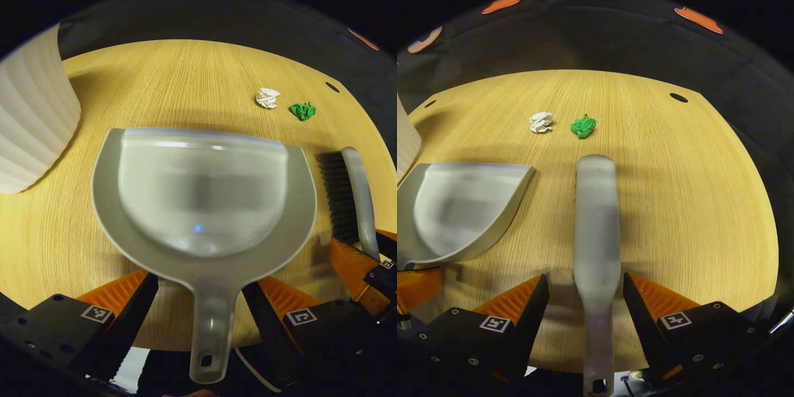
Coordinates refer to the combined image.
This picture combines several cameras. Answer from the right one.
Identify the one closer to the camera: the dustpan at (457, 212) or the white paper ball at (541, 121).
The dustpan.

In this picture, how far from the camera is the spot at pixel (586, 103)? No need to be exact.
The spot at pixel (586, 103) sits about 299 mm away.

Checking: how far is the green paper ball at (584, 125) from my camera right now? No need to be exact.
Roughly 239 mm from the viewpoint.

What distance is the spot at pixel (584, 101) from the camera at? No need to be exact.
Roughly 303 mm from the viewpoint.

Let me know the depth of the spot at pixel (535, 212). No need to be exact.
I'd estimate 185 mm.

